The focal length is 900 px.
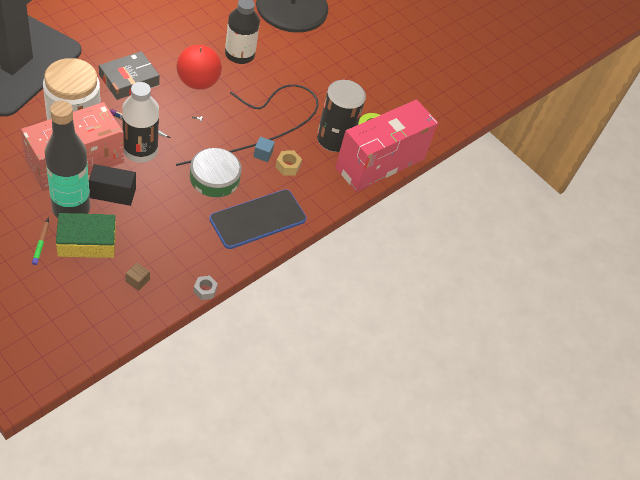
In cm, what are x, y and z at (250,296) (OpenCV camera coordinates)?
(-16.9, 13.7, 218.6)

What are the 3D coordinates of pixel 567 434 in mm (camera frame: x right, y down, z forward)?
(582, 457, 2115)

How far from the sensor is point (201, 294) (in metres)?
1.373

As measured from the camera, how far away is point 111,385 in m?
1.996

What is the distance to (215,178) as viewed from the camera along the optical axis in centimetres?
148.1

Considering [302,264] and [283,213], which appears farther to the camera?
[302,264]

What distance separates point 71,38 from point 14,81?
145 mm

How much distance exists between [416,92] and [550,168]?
0.928 metres

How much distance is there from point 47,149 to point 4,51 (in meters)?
0.317

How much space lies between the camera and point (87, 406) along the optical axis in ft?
6.428

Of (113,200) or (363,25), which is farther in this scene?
(363,25)

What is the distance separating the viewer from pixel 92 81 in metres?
1.458

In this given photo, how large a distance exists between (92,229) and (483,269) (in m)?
1.247

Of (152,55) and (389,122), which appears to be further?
(152,55)

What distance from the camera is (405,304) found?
7.374 feet

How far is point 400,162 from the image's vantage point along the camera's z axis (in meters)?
1.576

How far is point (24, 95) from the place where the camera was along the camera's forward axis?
1.547 m

